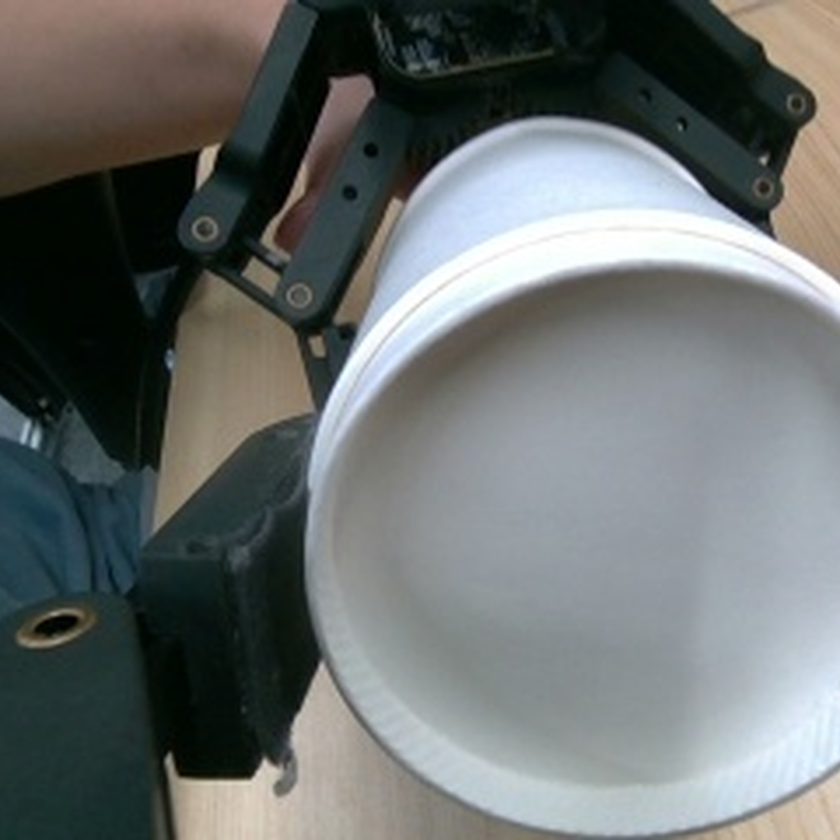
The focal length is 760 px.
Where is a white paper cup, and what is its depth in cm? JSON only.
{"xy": [635, 512], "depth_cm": 7.2}
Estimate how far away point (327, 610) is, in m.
0.072
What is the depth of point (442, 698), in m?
0.077
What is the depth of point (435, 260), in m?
0.072
